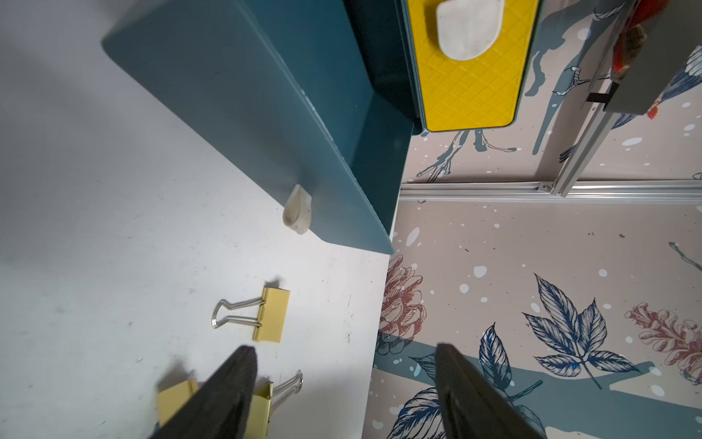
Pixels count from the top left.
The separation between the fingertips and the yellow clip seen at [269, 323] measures 0.193 metres.
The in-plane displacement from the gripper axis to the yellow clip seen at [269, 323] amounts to 0.082 metres to the left and 0.126 metres down.
